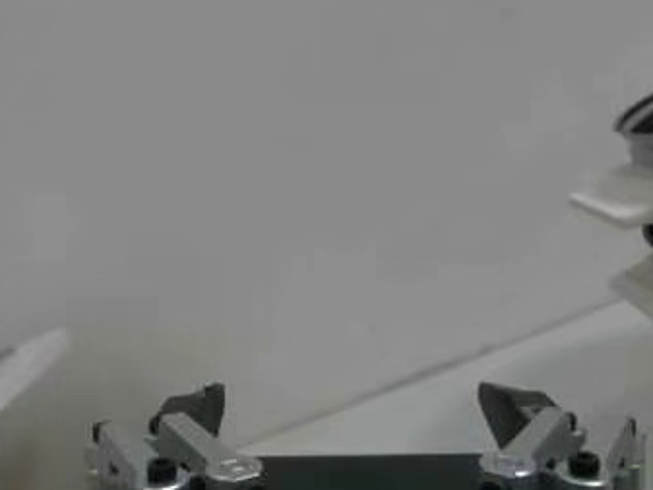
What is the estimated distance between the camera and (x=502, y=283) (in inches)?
26.61

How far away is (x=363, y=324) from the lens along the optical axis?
686 mm

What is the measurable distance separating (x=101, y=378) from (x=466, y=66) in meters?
0.51

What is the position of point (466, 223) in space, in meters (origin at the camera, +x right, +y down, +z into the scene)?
(0.144, -0.022, 0.665)

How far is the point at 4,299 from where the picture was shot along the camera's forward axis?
681 millimetres

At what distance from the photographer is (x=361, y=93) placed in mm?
641

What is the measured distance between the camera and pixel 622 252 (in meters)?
0.67

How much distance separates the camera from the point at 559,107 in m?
0.64

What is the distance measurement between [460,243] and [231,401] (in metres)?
0.30

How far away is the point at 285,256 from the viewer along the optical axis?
672mm

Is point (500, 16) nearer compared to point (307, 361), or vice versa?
point (500, 16)

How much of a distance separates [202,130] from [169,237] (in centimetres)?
11.6

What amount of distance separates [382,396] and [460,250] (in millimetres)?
175

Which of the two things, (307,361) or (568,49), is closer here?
(568,49)

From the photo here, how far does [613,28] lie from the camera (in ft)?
2.06

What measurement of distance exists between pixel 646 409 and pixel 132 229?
500mm

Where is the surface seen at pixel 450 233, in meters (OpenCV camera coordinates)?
(0.129, -0.012, 0.667)

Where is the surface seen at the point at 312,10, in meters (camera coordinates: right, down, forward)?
(-0.013, -0.229, 0.627)

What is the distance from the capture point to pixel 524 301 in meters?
0.68

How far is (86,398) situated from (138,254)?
0.582 feet
